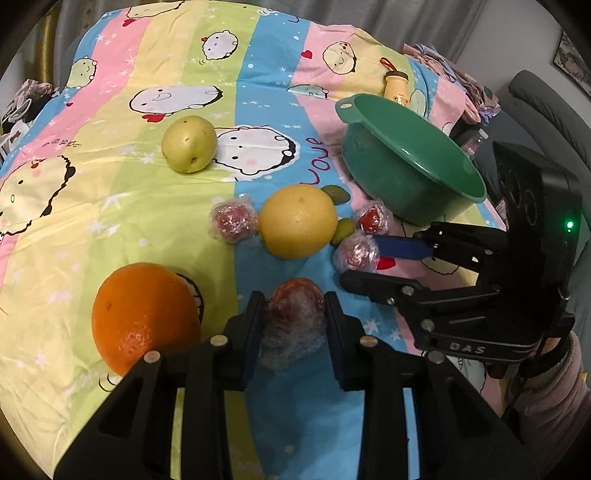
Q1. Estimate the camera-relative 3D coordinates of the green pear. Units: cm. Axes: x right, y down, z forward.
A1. (-9.2, -8.5, 16.5)

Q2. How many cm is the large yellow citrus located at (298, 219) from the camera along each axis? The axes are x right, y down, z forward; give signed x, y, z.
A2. (0.1, -1.4, 14.3)

